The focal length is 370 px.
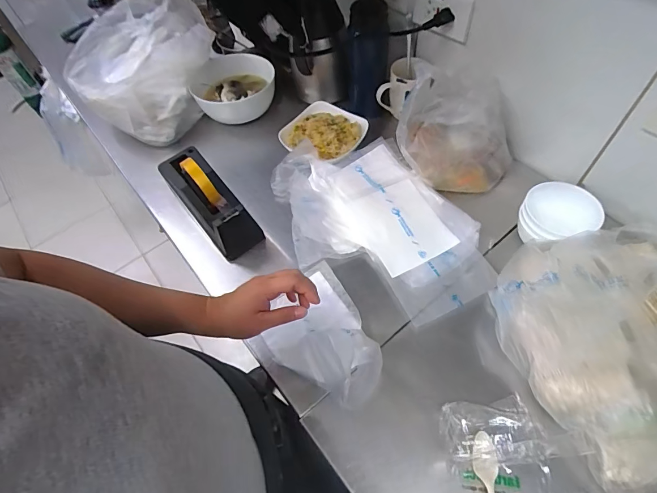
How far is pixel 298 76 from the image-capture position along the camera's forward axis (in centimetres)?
77.9

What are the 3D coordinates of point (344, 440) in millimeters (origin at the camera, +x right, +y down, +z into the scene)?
(21, 249, 482)

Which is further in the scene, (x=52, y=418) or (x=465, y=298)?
(x=465, y=298)

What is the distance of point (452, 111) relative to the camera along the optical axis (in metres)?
0.613

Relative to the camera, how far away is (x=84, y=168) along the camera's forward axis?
1422mm

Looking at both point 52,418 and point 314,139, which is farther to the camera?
point 314,139

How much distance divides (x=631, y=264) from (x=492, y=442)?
293 millimetres

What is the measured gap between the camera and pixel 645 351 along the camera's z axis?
1.425 ft

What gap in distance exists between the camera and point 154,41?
29.67 inches

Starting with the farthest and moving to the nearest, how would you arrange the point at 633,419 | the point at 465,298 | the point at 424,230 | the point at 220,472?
1. the point at 424,230
2. the point at 465,298
3. the point at 633,419
4. the point at 220,472

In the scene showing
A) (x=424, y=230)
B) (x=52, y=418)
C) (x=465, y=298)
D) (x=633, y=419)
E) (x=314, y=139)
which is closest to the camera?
(x=52, y=418)

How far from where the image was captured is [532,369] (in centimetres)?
47.7

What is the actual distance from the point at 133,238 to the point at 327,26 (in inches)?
62.86

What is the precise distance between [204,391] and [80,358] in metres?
0.116

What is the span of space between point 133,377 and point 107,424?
0.110 feet

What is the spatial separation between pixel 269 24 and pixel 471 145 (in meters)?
0.374

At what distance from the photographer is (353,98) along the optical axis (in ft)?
2.778

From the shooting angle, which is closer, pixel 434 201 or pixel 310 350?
pixel 310 350

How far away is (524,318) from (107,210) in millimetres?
1981

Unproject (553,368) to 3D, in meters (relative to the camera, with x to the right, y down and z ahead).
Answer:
(0.279, 0.150, 0.463)

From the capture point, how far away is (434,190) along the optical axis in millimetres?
668

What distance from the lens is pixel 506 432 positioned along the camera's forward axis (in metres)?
0.460

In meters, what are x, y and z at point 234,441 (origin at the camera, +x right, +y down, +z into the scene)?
(-0.077, 0.160, 0.306)
